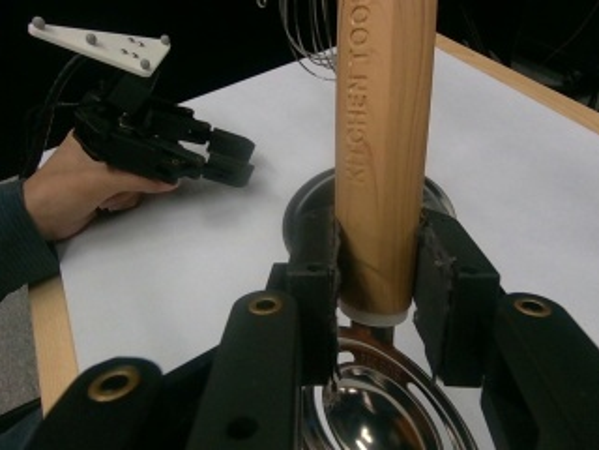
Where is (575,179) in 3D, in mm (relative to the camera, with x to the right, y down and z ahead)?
(251, -42, 347)

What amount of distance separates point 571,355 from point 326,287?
4.0 centimetres

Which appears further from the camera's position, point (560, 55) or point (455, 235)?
point (560, 55)

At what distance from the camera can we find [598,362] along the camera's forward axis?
0.178 ft

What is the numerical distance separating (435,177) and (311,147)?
13.2 cm

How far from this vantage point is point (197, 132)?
38.1 cm

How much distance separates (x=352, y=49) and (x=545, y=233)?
30.1 centimetres

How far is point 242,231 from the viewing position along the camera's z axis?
0.367m

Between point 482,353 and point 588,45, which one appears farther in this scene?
point 588,45

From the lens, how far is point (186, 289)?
33.5 centimetres

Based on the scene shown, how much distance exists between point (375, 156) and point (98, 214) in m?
0.382

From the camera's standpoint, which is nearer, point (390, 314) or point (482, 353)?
point (482, 353)

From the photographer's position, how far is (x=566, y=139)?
0.381m

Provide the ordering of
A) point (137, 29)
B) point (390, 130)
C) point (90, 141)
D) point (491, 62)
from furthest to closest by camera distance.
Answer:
point (137, 29)
point (491, 62)
point (90, 141)
point (390, 130)

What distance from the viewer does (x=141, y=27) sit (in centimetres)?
115.5

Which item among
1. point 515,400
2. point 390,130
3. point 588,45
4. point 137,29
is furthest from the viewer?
point 588,45

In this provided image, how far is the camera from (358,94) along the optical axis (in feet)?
0.283

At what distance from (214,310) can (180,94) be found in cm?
116.4

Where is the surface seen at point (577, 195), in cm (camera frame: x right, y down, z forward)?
(24.3, -2.5, 33.5)

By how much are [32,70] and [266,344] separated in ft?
4.324

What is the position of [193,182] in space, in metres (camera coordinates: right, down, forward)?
(-0.105, -0.042, 0.419)

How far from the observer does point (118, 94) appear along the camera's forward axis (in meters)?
0.309

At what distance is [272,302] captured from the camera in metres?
0.074
